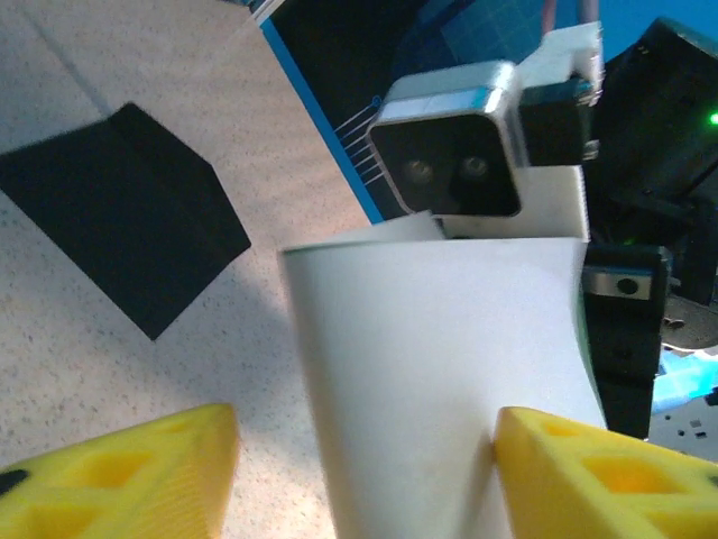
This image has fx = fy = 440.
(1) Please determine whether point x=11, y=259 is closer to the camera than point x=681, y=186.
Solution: no
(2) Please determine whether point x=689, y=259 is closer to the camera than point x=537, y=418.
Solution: no
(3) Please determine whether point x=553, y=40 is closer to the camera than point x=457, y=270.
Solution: no
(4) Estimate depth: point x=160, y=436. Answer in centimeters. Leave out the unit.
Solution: 7.5
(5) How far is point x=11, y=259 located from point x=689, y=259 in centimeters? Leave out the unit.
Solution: 40.2
